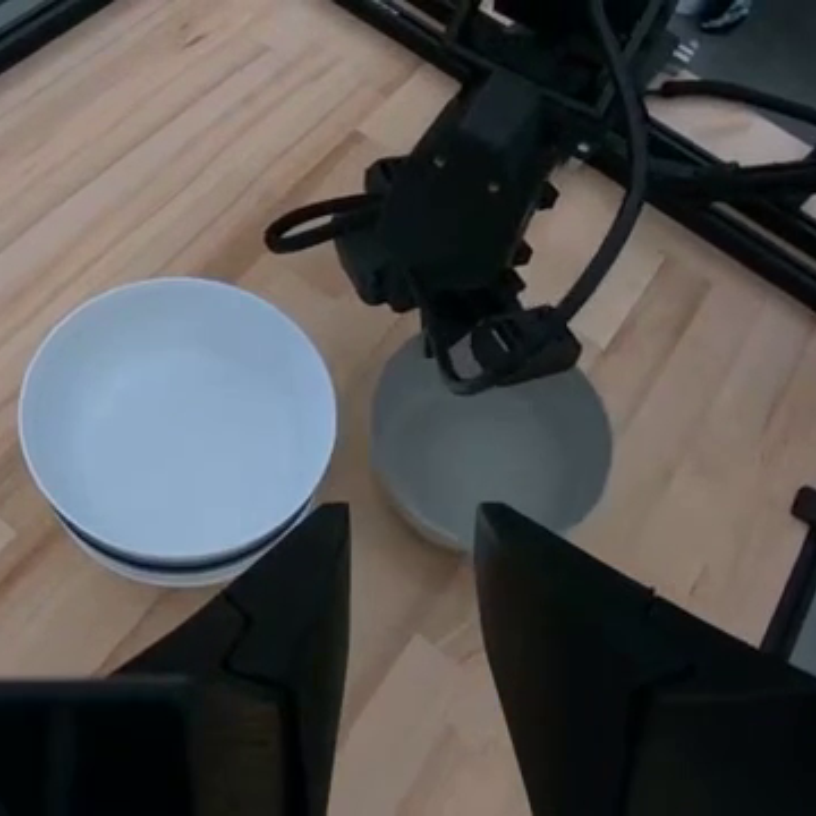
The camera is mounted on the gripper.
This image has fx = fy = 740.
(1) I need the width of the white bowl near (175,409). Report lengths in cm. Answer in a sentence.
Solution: It measures about 15.7cm.
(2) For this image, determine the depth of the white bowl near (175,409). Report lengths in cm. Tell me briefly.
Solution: About 40.1cm from the camera.
